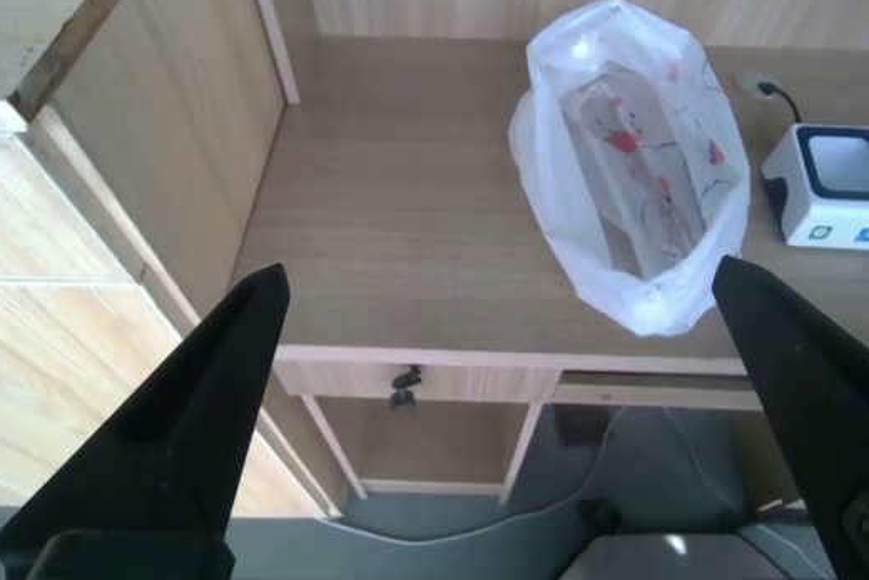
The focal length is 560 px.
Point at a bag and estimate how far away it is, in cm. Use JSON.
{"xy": [627, 151], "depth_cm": 60.0}
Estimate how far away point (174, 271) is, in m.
0.42
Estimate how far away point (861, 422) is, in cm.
8.3
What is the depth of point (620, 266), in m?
0.51
